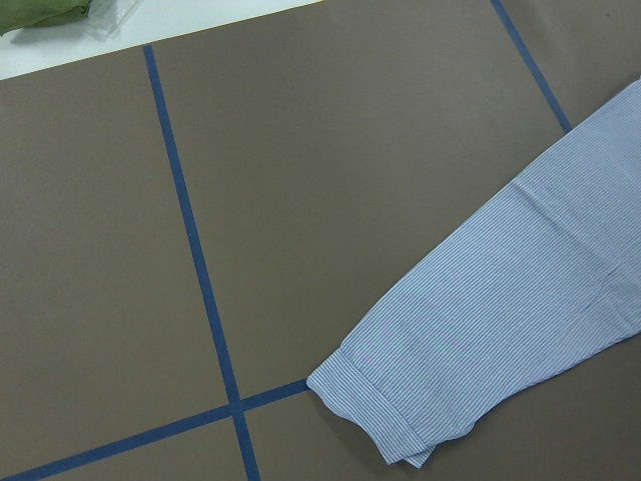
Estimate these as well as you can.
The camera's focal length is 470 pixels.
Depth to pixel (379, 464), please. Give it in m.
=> 0.382 m
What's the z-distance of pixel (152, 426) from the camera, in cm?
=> 38.8 cm
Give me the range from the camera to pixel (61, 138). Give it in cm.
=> 47.5 cm
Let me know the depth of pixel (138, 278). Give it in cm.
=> 42.9 cm
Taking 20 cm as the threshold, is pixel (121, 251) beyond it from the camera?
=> Yes
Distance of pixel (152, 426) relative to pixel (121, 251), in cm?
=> 16.0 cm
